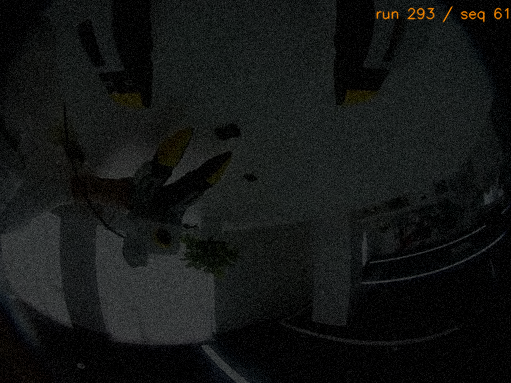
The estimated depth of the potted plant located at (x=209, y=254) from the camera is 893 mm.
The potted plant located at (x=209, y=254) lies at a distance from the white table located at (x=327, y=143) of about 882 mm.
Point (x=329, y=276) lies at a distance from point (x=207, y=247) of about 2424 mm.
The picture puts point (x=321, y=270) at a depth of 2432 mm.
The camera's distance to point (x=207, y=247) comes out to 895 mm.
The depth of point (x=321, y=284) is 2332 mm.
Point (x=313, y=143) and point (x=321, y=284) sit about 3005 mm from each other.
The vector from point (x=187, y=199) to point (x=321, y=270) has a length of 2979 mm.
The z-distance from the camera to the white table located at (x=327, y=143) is 236 mm.
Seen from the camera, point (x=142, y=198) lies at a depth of 193 mm.
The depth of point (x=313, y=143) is 239 mm.
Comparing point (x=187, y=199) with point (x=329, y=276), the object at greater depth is point (x=329, y=276).
